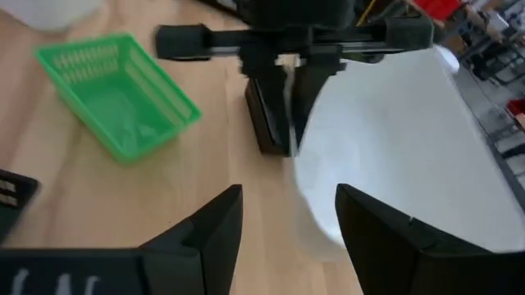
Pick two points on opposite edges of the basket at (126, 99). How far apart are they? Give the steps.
Physical span ≈ 14.5 cm
Edges: (75, 42), (164, 142)
Span in pixels = √((164 − 75)² + (142 − 42)²) = 134 px
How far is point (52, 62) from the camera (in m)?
0.278
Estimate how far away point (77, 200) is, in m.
0.265
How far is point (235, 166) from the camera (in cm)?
38.4
